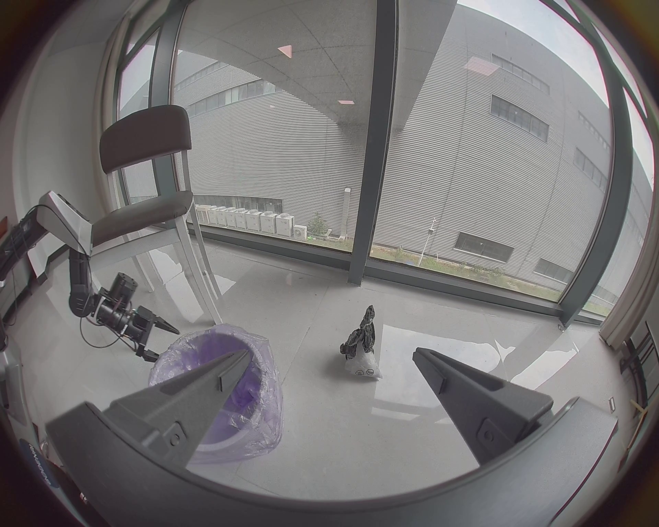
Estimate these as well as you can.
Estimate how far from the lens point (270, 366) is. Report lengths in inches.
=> 11.5
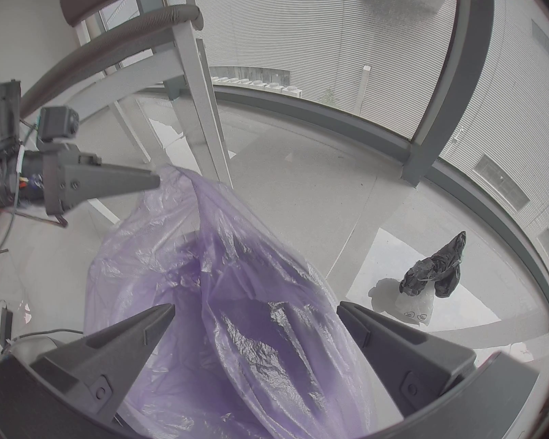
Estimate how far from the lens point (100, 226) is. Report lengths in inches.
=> 17.2
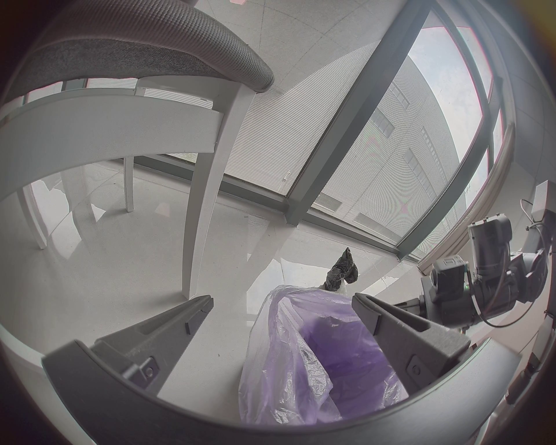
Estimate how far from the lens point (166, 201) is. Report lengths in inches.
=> 19.6
